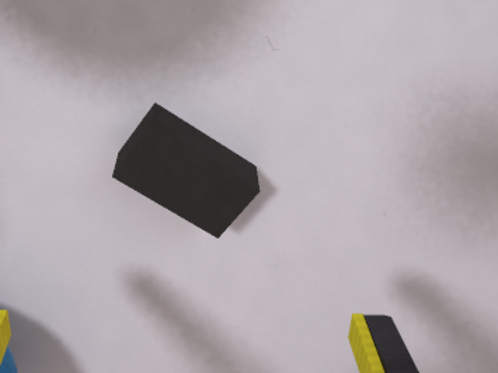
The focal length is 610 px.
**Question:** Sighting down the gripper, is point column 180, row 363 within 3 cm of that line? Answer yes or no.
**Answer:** No

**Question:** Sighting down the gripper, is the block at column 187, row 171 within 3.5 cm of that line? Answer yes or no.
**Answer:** Yes

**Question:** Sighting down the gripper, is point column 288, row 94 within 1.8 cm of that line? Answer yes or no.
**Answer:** No

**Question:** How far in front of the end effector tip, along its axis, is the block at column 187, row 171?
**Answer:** 4.0 cm

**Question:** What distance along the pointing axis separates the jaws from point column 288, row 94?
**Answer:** 5.3 cm

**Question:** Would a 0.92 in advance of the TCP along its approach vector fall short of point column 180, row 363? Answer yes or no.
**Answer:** Yes

